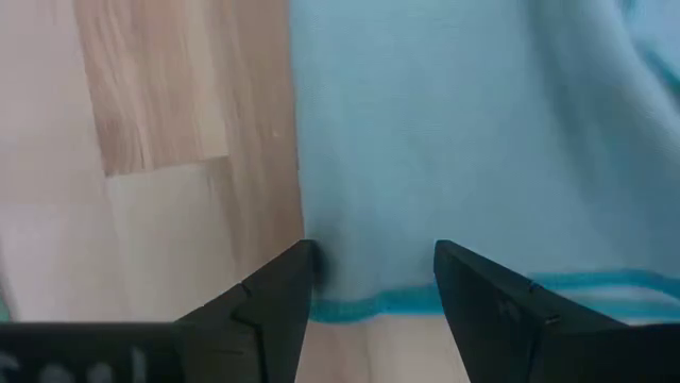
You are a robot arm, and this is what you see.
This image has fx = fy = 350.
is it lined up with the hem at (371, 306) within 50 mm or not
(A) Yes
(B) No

A

